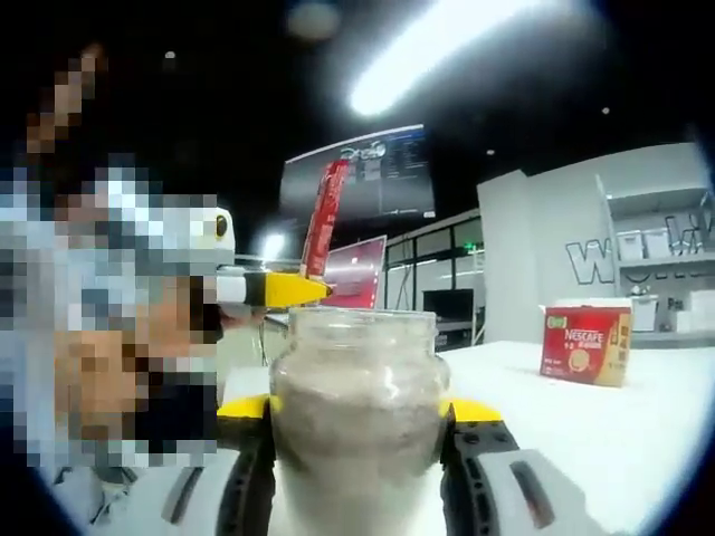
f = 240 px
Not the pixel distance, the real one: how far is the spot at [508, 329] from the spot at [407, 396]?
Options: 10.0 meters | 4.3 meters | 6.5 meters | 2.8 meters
2.8 meters
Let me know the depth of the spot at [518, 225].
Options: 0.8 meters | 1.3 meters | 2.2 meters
2.2 meters
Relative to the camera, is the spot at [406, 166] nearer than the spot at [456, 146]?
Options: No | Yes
Yes
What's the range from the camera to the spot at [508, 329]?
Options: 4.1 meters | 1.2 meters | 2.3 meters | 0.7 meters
2.3 meters
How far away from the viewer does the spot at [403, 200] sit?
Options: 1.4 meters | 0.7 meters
0.7 meters
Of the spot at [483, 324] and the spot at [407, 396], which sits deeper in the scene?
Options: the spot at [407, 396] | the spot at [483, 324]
the spot at [483, 324]
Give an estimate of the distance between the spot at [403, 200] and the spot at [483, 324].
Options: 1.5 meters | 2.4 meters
2.4 meters
